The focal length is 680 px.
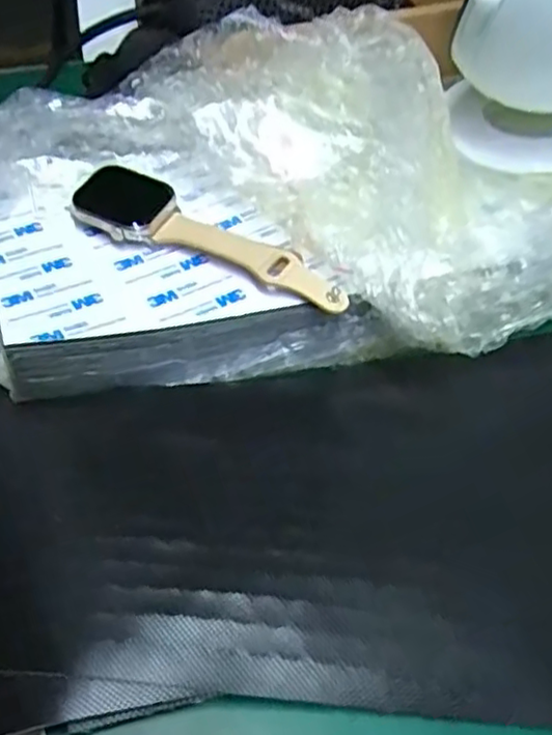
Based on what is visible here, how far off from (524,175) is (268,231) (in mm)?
127

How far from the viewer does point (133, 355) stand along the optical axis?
276 millimetres

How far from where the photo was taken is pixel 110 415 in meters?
0.29

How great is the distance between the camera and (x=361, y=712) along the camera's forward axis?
207mm

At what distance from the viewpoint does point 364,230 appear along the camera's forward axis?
0.29 m

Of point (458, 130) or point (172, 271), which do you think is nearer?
point (172, 271)

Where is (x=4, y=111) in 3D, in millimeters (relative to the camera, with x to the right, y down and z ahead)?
(-130, -120, 328)

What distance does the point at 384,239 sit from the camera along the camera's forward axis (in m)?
0.28

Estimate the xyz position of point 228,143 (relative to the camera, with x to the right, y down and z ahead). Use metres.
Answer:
(-0.022, -0.096, 0.310)

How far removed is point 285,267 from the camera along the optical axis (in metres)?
0.29

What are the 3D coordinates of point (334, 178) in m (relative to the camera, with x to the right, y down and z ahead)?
(0.023, -0.077, 0.300)

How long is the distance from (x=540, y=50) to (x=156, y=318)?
19.0 centimetres

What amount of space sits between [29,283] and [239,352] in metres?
0.09

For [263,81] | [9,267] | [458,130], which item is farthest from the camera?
[458,130]

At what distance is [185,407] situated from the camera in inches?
11.69

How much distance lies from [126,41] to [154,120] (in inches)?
2.13

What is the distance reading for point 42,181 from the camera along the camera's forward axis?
320mm

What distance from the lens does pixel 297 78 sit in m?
0.32

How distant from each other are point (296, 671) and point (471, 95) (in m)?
0.31

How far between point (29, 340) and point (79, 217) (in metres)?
0.08

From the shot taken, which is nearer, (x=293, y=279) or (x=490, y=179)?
(x=293, y=279)

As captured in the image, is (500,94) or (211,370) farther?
(500,94)

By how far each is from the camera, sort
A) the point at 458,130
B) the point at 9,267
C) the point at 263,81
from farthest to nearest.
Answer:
the point at 458,130
the point at 263,81
the point at 9,267
